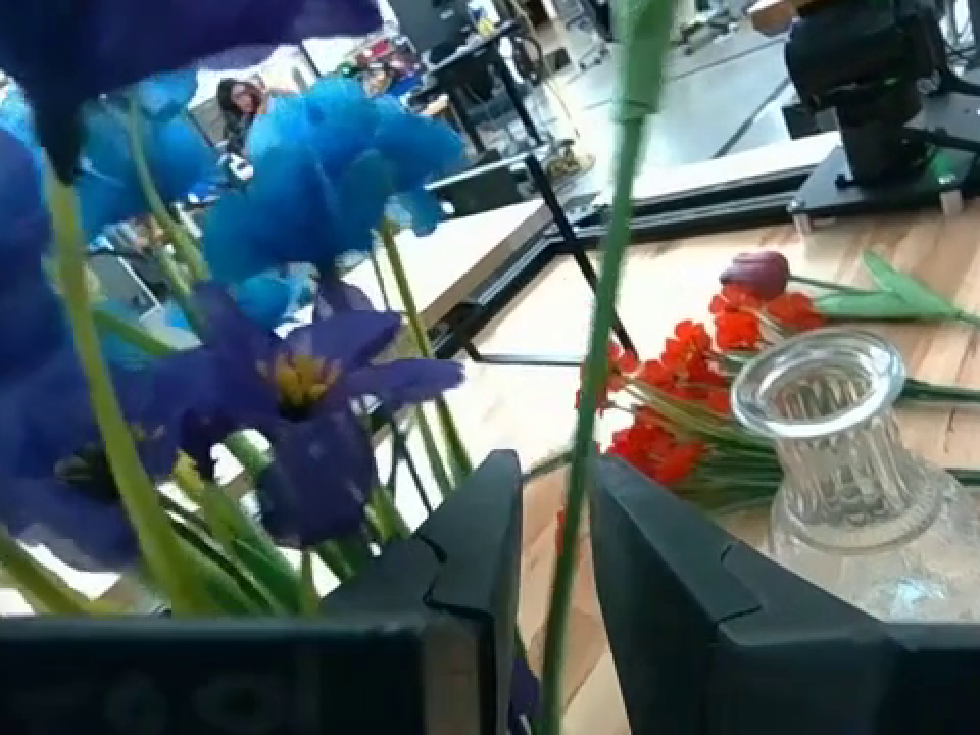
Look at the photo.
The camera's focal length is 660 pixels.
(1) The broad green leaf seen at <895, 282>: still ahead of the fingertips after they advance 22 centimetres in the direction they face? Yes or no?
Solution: yes
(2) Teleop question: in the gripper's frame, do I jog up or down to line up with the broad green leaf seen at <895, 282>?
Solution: down
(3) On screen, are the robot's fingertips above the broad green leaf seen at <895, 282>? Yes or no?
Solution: no
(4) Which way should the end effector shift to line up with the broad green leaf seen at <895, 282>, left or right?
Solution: right
